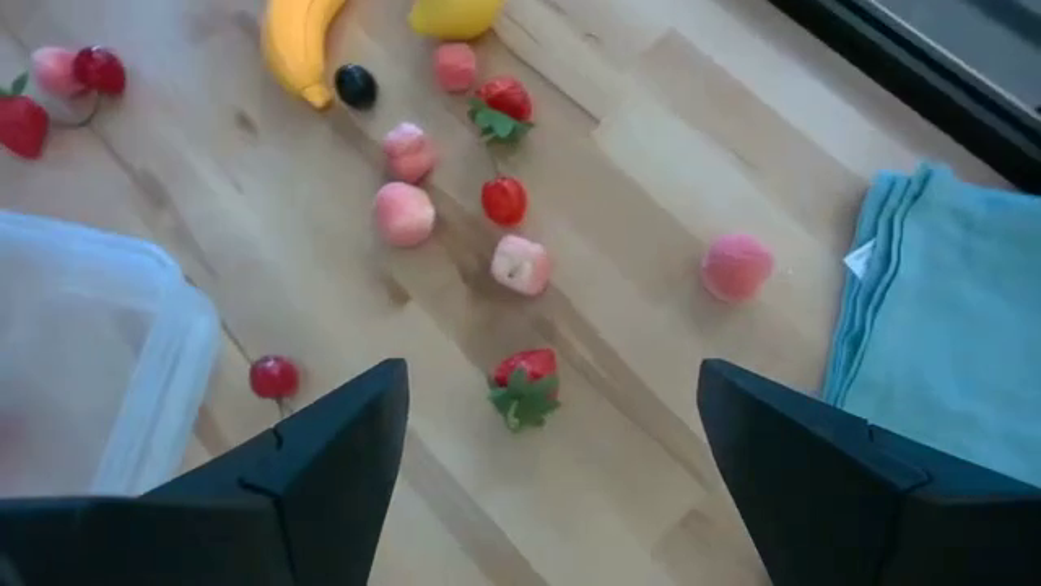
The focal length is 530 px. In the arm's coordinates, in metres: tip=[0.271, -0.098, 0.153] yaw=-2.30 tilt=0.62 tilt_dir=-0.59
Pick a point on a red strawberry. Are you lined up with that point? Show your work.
Red strawberry: at (524, 386)
Where the gripper would land if lowered vertically: (572, 409)
Error right in the image ≈ -0.022 m
Error up in the image ≈ 0.010 m
Image right, in the arm's axes = (cos(yaw), sin(yaw)) = (cos(-2.30), sin(-2.30)) = (-0.666, -0.746)
Image up, in the arm's axes = (-sin(yaw), cos(yaw)) = (0.746, -0.666)
Move = error right × image right + error up × image up = -0.022 × (-0.666, -0.746) + 0.010 × (0.746, -0.666) = (0.022, 0.010) m
Goal = tip + move = (0.271, -0.098) + (0.022, 0.010) = (0.293, -0.088) m
Distance to move = √(0.022² + 0.010²) = 0.024 m
Lined up (within 0.02 m)? 0.024 ≥ 0.02, so no
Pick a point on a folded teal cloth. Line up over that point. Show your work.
Folded teal cloth: at (953, 310)
Where the gripper would land if lowered vertically: (572, 409)
Error right in the image ≈ 0.186 m
Error up in the image ≈ 0.045 m
Image right, in the arm's axes = (cos(yaw), sin(yaw)) = (cos(-2.30), sin(-2.30)) = (-0.666, -0.746)
Image up, in the arm's axes = (-sin(yaw), cos(yaw)) = (0.746, -0.666)
Move = error right × image right + error up × image up = 0.186 × (-0.666, -0.746) + 0.045 × (0.746, -0.666) = (-0.090, -0.169) m
Goal = tip + move = (0.271, -0.098) + (-0.090, -0.169) = (0.181, -0.267) m
Distance to move = √((-0.090)² + (-0.169)²) = 0.191 m
Already lined up (within 0.02 m)? 0.191 ≥ 0.02, so no
